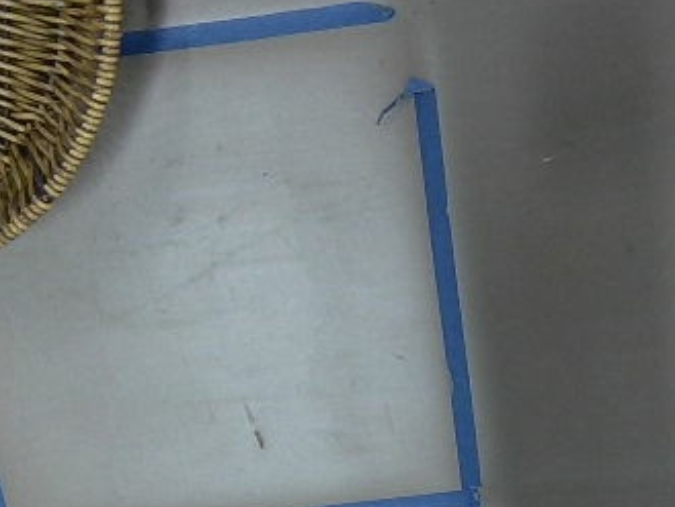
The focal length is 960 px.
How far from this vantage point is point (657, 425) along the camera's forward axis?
1.478 feet

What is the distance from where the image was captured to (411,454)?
1.534ft

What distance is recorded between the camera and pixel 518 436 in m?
0.459

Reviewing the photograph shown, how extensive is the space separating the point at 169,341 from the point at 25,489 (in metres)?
0.110

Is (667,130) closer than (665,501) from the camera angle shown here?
Yes

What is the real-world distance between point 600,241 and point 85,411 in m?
0.260

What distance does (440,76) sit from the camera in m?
0.422

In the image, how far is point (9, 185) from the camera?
43.2 cm

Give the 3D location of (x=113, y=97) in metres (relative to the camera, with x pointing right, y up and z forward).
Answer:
(-0.098, 0.069, 0.440)

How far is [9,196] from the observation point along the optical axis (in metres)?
0.429

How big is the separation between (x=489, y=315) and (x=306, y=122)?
0.122 m

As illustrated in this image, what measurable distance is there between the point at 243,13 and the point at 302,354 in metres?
0.158

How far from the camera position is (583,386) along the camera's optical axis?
450 mm

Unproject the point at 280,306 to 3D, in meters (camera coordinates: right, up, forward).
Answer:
(-0.027, -0.025, 0.456)

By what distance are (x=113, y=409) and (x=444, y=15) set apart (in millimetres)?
244

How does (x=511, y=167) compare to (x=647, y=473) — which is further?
(x=647, y=473)

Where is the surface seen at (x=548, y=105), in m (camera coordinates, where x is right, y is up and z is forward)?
(0.094, 0.066, 0.420)

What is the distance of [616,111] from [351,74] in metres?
0.118

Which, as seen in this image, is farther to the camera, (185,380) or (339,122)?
(185,380)

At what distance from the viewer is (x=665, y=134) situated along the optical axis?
417 millimetres

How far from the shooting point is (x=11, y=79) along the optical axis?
0.433 metres
